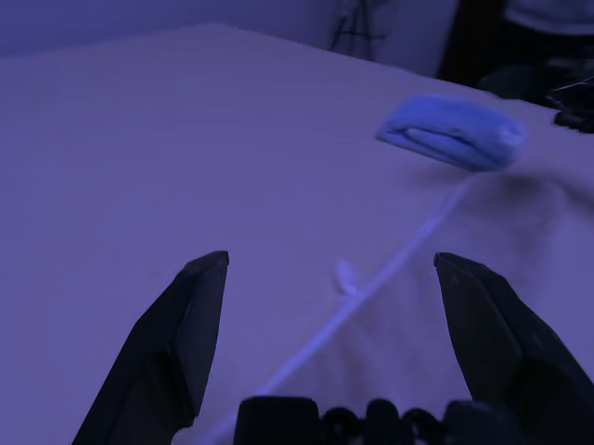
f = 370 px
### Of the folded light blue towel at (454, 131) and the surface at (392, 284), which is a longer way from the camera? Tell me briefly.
I think the folded light blue towel at (454, 131).

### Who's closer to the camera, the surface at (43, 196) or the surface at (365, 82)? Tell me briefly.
the surface at (43, 196)

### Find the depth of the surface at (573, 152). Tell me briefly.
Around 52.6 cm.

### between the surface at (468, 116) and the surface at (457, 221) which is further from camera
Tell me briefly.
The surface at (468, 116) is farther.

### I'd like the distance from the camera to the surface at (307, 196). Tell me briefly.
I'd estimate 41.6 cm.

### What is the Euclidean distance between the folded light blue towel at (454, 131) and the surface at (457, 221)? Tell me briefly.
I'd say 17.3 cm.

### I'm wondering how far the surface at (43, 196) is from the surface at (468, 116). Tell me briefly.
They're about 54.2 cm apart.

